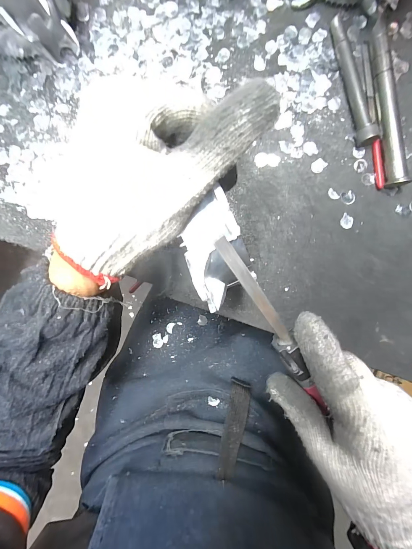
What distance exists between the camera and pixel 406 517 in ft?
0.58

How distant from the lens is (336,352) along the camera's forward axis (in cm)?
17.3

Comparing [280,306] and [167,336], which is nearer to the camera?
[280,306]

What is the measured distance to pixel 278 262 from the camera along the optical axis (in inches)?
12.10

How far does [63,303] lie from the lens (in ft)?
0.55

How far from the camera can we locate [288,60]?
0.31m

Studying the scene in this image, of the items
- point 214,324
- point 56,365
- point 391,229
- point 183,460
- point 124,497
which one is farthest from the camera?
point 214,324

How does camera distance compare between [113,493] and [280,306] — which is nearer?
[113,493]

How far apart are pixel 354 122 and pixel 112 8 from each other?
1.040ft

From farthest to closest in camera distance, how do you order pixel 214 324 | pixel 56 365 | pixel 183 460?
pixel 214 324
pixel 183 460
pixel 56 365

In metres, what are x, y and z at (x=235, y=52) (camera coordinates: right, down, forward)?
(0.035, -0.264, 0.307)

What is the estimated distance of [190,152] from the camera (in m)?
0.14

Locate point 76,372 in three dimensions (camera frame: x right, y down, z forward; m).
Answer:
(-0.107, 0.081, 0.213)

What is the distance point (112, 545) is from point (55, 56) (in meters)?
0.47

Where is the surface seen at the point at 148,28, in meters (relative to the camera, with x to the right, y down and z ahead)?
(-0.068, -0.291, 0.305)

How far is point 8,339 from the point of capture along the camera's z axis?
7.01 inches

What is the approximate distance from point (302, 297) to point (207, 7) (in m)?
0.36

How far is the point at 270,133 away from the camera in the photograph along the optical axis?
308 millimetres

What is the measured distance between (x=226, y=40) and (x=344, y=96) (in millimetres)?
155

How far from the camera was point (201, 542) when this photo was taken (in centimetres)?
19.3

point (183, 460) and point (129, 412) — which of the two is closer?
point (183, 460)

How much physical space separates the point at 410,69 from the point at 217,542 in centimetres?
52.4

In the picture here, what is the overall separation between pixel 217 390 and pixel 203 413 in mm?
44
